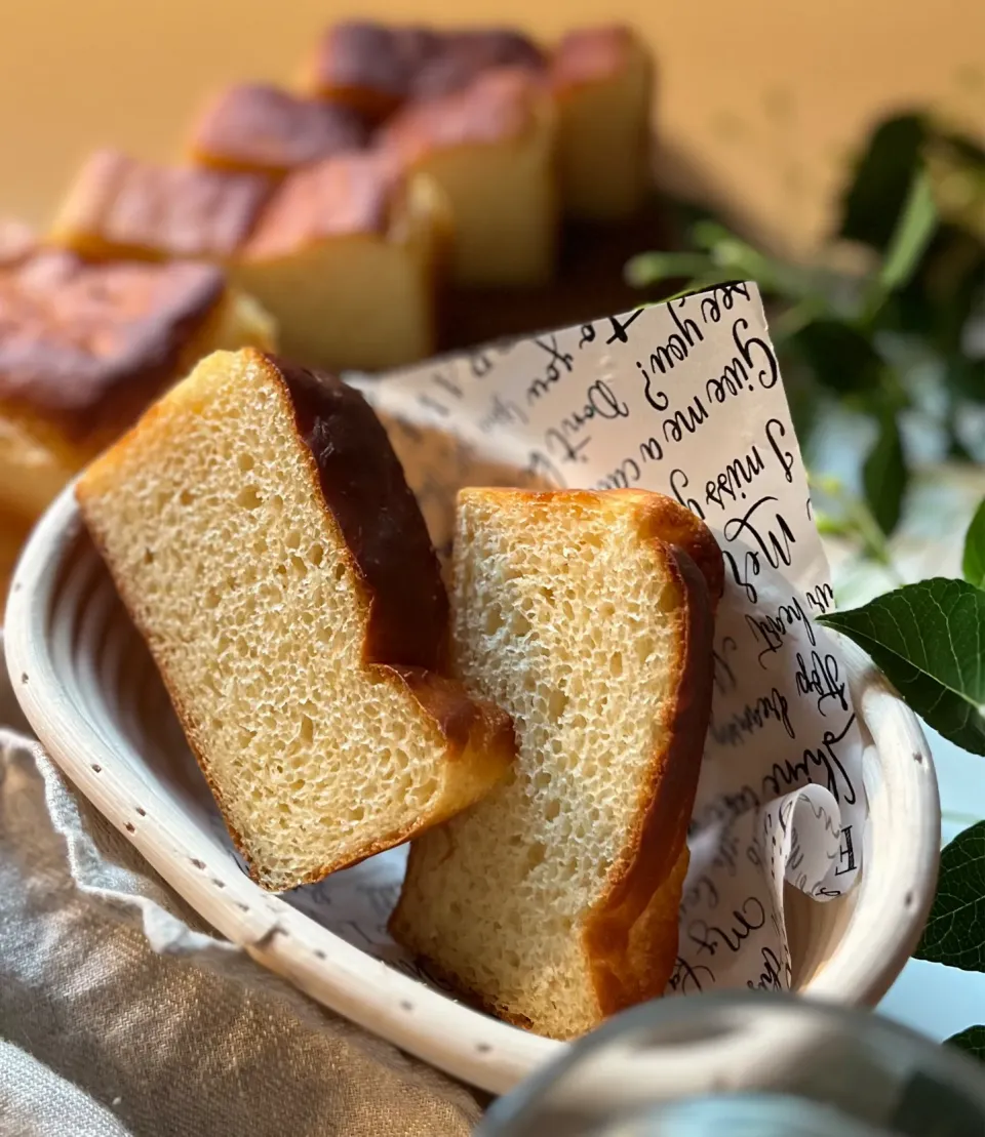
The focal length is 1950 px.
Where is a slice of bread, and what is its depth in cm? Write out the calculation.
Pixel: (582, 753)
Endpoints: (536, 1030), (604, 493)
Apparent size = sqrt((604 - 536)**2 + (1030 - 493)**2) = 541 px
Real size ~ 10.9 cm
Distance from the camera = focal length * real size / apparent size = 1950 * 10.9 / 541 = 39.3 cm
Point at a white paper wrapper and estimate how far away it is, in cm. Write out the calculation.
Pixel: (767, 637)
Endpoints: (591, 324), (785, 983)
Apparent size = sqrt((785 - 591)**2 + (983 - 324)**2) = 687 px
Real size ~ 14.7 cm
Distance from the camera = focal length * real size / apparent size = 1950 * 14.7 / 687 = 41.7 cm
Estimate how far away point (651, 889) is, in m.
0.384
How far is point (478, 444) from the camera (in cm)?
47.1
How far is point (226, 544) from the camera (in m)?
0.421
